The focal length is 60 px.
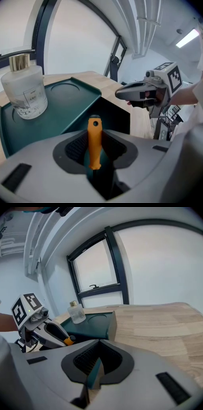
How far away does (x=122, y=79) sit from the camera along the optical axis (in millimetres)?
2501

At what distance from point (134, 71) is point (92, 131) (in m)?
2.941

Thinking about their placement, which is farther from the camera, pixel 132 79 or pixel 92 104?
pixel 132 79

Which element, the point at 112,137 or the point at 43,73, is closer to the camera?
the point at 112,137

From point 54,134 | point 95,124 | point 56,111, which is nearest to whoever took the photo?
point 54,134

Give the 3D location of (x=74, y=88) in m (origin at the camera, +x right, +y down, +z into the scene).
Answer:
(-0.079, -0.040, 0.163)

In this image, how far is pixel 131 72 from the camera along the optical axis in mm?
2332

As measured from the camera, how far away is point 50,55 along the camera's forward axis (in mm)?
412

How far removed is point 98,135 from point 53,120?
0.083m

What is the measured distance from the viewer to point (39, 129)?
53 millimetres

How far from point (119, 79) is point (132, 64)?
2.925ft

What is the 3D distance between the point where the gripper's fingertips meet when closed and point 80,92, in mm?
105

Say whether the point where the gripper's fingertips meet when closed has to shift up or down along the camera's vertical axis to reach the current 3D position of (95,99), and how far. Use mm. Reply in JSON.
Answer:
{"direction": "up", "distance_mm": 57}

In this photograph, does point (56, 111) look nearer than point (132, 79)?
Yes

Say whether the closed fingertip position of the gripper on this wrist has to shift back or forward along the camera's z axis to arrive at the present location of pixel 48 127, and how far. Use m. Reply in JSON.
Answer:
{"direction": "back", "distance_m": 0.049}

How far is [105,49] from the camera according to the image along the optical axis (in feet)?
3.529

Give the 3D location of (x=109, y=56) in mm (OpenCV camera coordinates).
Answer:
(233, -1175, 1361)

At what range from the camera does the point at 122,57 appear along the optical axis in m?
1.922

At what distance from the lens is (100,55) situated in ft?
3.594

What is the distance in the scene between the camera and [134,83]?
17.8 centimetres

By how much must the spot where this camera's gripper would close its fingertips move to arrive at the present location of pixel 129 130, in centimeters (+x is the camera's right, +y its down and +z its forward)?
(7.4, 1.4, 1.7)

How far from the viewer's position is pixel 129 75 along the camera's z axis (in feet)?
7.936

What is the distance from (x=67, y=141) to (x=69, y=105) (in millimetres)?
70

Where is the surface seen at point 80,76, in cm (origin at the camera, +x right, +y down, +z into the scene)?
(-16.9, -20.4, 44.6)

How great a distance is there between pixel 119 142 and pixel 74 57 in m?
1.005

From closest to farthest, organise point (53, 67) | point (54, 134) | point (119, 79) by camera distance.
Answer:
1. point (54, 134)
2. point (53, 67)
3. point (119, 79)

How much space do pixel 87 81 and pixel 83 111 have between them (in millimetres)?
350
